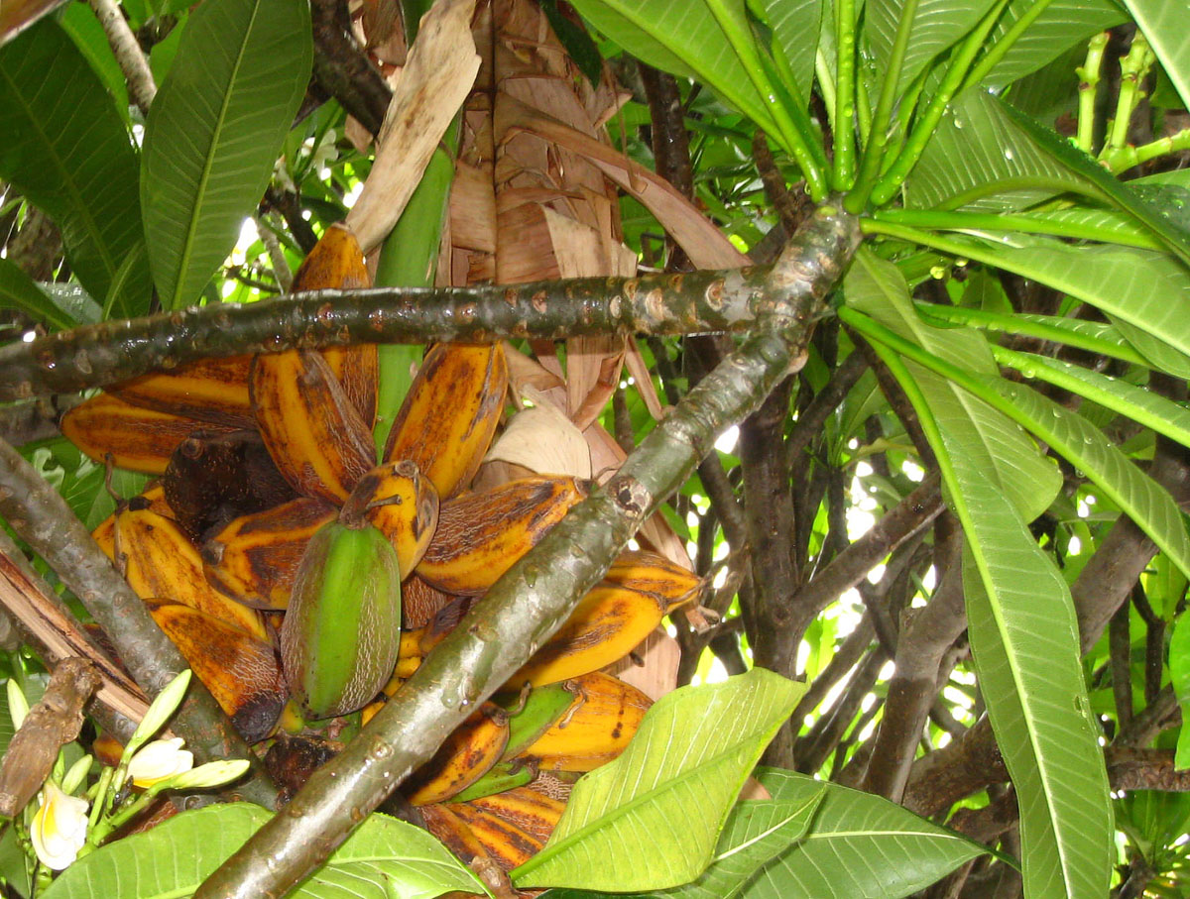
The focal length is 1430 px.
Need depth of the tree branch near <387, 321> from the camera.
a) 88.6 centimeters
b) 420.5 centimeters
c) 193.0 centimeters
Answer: a
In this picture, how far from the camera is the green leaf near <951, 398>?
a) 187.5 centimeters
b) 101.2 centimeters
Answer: b
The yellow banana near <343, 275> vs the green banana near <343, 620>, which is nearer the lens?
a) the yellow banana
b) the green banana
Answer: b
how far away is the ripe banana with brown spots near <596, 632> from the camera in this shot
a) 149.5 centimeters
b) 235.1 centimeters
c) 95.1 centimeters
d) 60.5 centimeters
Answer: c
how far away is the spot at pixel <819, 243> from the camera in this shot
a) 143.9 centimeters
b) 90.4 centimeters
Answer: b
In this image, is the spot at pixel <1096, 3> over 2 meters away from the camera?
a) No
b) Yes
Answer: a
